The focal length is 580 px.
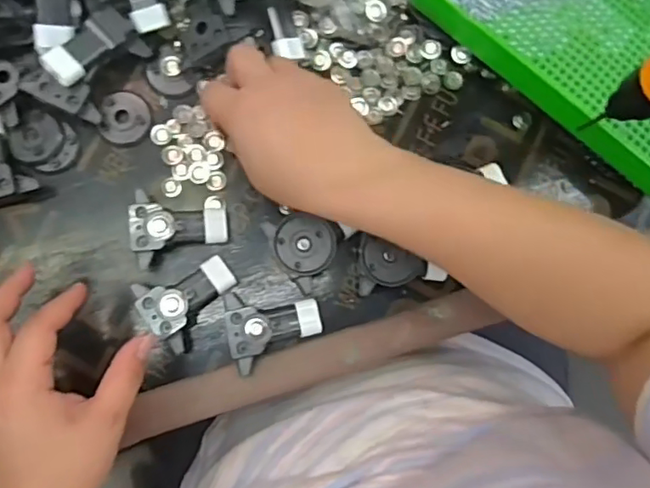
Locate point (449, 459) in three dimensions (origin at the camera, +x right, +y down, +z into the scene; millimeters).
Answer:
(74, 128, 344)

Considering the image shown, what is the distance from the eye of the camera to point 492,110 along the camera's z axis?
44.5cm

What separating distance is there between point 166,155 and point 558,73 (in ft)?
0.97

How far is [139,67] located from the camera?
0.43 metres

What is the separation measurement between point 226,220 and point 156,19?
156 mm

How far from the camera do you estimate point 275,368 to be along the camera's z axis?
404 mm

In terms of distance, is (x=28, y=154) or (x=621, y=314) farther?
(x=28, y=154)

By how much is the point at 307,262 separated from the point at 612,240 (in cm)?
18.9

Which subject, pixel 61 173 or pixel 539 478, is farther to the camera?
pixel 61 173

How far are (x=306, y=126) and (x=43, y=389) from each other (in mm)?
209

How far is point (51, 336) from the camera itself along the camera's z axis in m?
0.33

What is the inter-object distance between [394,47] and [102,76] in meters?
0.22

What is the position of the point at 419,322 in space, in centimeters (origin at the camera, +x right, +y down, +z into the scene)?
(6.8, 5.7, 41.7)

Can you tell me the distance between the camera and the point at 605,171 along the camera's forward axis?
45.1 centimetres

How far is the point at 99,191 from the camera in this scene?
42.2 centimetres

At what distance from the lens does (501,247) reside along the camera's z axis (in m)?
0.34

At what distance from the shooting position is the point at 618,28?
1.440 ft

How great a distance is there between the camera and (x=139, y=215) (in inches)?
15.55

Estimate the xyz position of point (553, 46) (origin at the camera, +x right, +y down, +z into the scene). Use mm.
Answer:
(170, -147, 430)

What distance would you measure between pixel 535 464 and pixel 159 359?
0.25 m

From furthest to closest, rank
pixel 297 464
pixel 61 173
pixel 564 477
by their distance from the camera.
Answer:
pixel 61 173 → pixel 297 464 → pixel 564 477

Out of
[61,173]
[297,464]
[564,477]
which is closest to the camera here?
[564,477]

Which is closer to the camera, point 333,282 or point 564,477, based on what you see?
point 564,477
